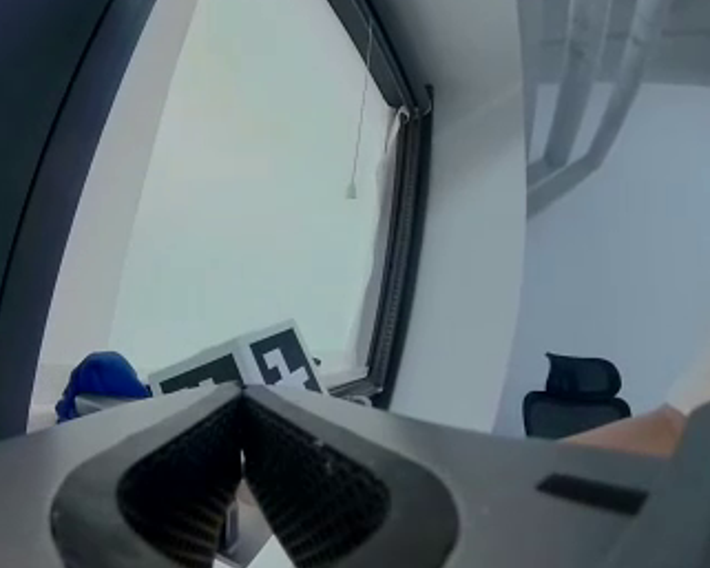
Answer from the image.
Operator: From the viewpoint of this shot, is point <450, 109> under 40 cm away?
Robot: No.
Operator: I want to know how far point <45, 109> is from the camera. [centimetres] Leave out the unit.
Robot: 10.5
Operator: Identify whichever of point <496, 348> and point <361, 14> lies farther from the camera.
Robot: point <496, 348>
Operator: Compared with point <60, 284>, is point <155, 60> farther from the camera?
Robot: Yes.
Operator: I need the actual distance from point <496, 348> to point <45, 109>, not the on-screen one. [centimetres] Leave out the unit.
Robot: 91.7
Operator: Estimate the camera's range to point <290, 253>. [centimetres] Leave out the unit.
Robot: 53.1
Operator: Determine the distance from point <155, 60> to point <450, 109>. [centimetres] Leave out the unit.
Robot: 88.6
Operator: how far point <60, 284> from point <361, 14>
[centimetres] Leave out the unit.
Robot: 66.0
